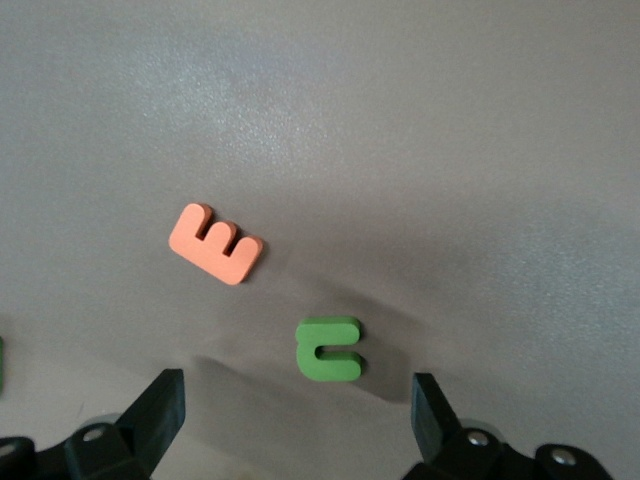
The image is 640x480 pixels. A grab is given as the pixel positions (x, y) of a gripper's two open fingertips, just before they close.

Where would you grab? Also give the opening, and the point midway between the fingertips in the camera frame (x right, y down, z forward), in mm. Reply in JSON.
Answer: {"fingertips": [[272, 347], [390, 346]], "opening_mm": 47, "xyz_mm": [3, 40, 153]}

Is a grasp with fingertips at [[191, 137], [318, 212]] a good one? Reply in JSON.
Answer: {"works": false, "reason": "misses"}

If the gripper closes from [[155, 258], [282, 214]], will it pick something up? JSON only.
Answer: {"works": true}

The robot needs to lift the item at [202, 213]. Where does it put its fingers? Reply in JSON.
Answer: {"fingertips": [[191, 288], [246, 195]]}

